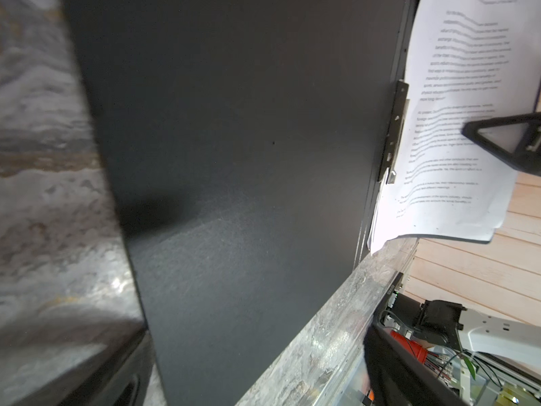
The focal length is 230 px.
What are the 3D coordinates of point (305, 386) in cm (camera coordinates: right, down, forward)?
(4.2, 21.0, 27.4)

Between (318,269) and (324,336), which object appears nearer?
(318,269)

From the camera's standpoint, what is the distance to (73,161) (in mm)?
61

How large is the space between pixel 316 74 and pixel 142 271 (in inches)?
4.88

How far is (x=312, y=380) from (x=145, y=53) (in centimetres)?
35.3

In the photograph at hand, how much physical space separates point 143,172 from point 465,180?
0.397m

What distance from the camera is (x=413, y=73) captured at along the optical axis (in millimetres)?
248

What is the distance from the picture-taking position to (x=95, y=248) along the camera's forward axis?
2.75 inches

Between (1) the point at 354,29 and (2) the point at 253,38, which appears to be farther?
(1) the point at 354,29

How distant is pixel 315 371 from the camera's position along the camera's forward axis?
29.0 cm

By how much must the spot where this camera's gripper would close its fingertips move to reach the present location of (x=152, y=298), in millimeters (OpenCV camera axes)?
(-43, -17, -3)

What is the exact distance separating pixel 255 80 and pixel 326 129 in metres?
0.067

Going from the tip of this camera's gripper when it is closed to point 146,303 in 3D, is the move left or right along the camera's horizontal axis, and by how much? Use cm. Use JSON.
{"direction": "left", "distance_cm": 4.4}

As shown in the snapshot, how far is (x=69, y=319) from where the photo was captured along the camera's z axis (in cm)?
6.9

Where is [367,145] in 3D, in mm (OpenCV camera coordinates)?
(86, -47, 209)

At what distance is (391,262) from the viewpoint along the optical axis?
1.643 ft

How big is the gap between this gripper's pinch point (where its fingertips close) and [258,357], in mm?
91

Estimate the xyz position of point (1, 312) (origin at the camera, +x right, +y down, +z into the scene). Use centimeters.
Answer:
(-7.3, 2.8, 5.6)

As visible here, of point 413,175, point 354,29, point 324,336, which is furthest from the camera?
point 413,175

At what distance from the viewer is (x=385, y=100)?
0.710 feet

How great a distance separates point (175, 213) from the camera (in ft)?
0.288

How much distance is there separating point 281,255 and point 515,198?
81.9cm

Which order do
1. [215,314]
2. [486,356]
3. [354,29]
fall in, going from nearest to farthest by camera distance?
1. [215,314]
2. [354,29]
3. [486,356]

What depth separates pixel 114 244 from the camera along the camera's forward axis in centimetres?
7.4

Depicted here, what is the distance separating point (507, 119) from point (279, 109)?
32.8 cm

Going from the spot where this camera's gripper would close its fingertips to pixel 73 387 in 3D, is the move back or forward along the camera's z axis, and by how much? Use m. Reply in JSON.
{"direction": "back", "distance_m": 0.018}

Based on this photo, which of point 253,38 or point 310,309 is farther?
point 310,309
